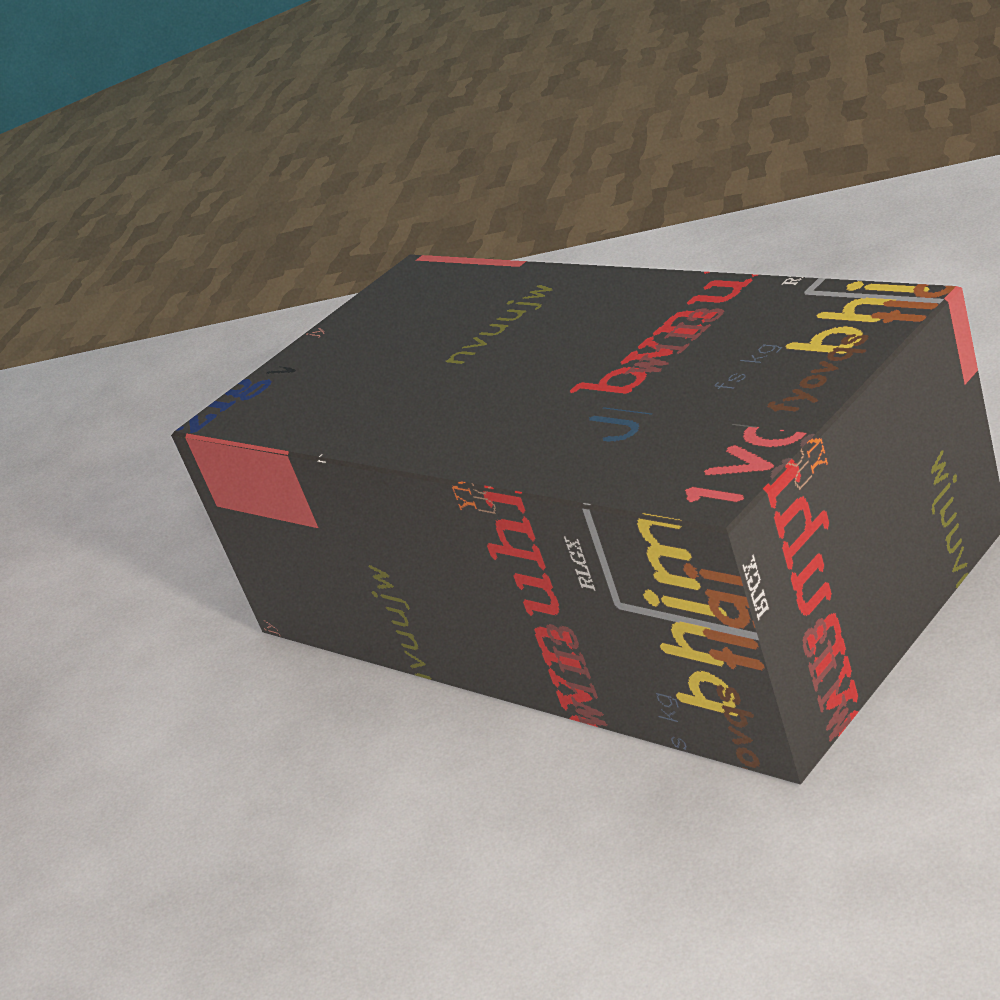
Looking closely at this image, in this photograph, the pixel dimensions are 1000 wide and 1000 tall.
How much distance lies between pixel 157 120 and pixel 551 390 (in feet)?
10.036

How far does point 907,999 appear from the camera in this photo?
1.002 feet

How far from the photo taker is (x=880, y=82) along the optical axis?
7.731 feet

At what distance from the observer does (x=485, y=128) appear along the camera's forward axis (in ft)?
8.831

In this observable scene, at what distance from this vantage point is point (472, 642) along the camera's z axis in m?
0.405

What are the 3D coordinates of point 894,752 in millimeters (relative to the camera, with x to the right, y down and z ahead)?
(80, 51, 358)

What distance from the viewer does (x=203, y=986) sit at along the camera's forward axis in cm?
36.2

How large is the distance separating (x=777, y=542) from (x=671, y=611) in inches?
1.04

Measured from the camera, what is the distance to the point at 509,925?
35.0 cm

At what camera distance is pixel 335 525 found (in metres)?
0.414

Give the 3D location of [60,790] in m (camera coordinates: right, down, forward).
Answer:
(-0.108, 0.072, 0.438)

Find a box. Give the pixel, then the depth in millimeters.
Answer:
[615,491], 350 millimeters

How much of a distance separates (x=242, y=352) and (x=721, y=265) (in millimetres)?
176

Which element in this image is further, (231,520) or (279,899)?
(231,520)

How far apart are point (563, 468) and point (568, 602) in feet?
0.095

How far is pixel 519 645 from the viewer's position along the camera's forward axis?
15.49 inches

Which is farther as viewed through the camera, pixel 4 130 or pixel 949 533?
pixel 4 130

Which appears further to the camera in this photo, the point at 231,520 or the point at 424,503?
the point at 231,520
